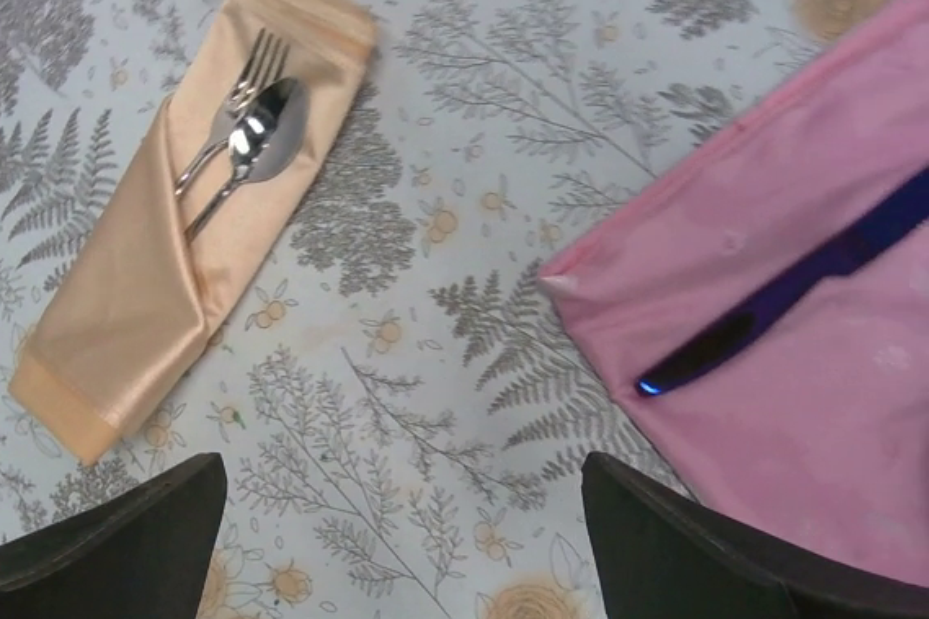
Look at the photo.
With respect to the gripper tips, the lateral displacement of the fork at pixel (266, 59) is 0.070m left.
The lateral correction needed for the knife at pixel (902, 211) is to the right.
The left/right gap between the gripper fingers and the napkin at pixel (139, 304) measures 0.130m left.
Depth-wise, along the approach, the napkin at pixel (139, 304) lies in front of the fingers by 0.149m.
In the pointing direction, the distance still to close between the jaws and the fork at pixel (266, 59) is 0.247m.
